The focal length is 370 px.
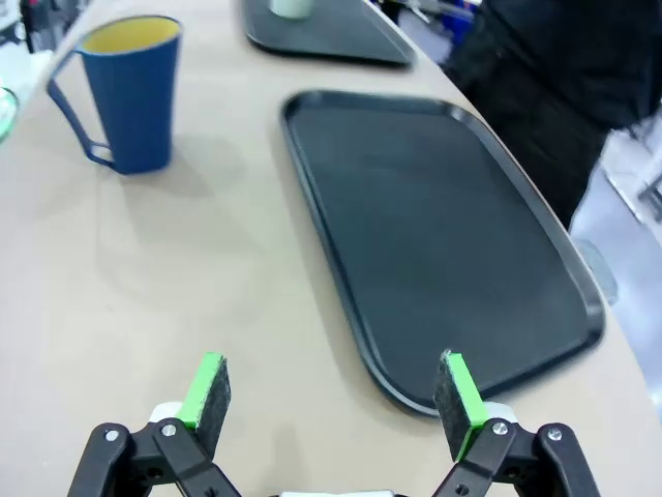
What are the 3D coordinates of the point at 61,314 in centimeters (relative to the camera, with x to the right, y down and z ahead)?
(-18.0, 3.9, 20.1)

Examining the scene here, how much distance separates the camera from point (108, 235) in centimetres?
24.4

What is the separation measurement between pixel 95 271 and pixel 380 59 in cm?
46.4

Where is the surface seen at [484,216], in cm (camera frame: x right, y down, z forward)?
(15.1, -3.9, 34.9)

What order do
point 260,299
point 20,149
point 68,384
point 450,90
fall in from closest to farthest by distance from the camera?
point 68,384, point 260,299, point 20,149, point 450,90

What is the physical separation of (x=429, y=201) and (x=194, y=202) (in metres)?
0.21

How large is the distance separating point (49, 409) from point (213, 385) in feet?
0.51

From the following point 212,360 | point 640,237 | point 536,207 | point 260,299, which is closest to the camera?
point 212,360

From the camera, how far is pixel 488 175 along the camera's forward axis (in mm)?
392

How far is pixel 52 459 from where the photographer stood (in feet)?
0.49

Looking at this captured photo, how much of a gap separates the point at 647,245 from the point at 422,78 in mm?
2660

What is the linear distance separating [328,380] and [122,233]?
182mm

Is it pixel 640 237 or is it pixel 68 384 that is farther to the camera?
pixel 640 237

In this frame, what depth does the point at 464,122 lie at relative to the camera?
44.7cm

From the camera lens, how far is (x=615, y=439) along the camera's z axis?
23.9 centimetres

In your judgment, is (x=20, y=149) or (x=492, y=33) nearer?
(x=20, y=149)

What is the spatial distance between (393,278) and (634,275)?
93.96 inches

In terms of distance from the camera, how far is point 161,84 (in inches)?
8.87

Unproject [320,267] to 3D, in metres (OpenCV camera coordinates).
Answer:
(-0.009, 0.009, 0.274)

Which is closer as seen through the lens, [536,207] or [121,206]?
[121,206]

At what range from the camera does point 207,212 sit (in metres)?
0.28

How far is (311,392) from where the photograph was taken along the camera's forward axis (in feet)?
0.72

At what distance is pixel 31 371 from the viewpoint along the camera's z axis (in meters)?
0.17
